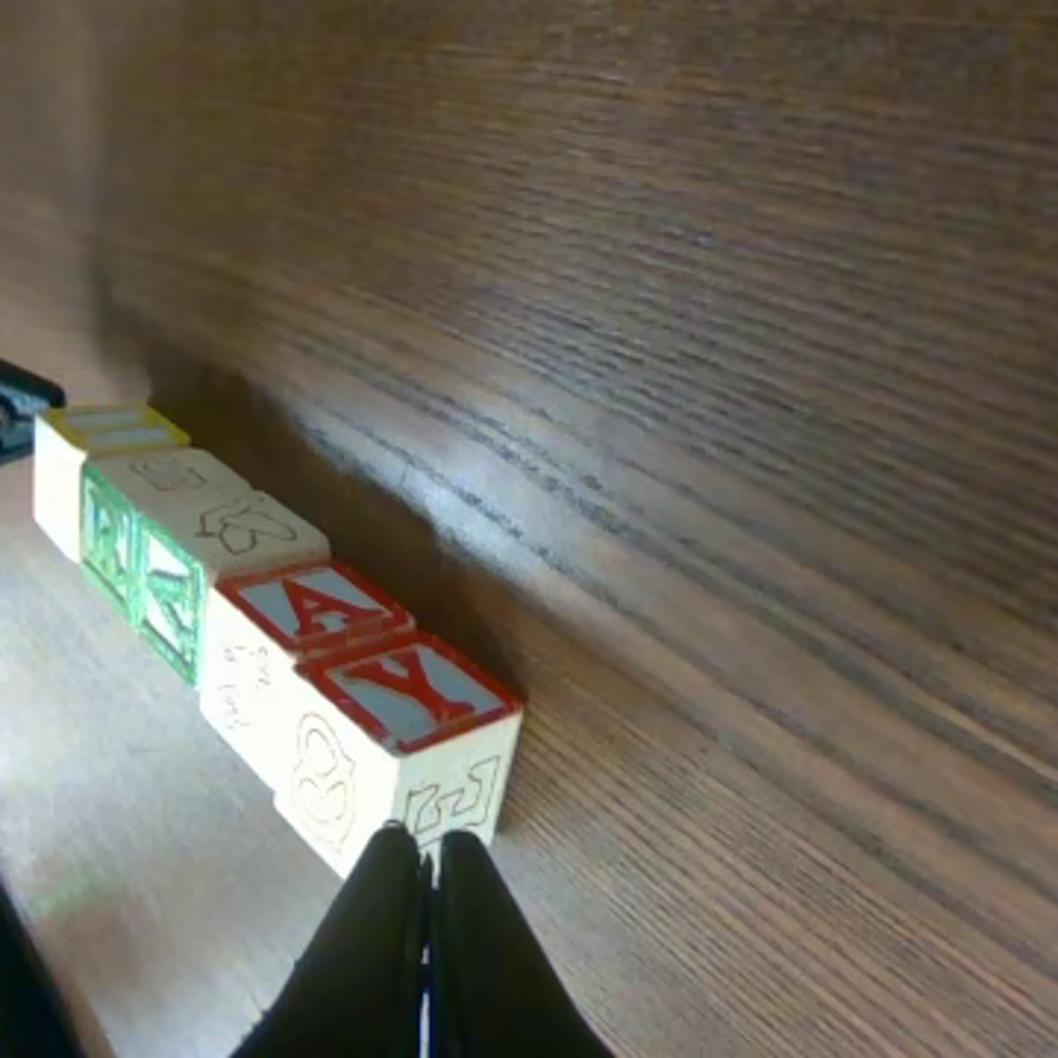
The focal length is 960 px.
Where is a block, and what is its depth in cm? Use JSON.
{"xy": [407, 730], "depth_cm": 15.3}
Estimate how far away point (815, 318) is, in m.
0.117
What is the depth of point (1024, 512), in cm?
10.2
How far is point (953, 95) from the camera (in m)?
0.102
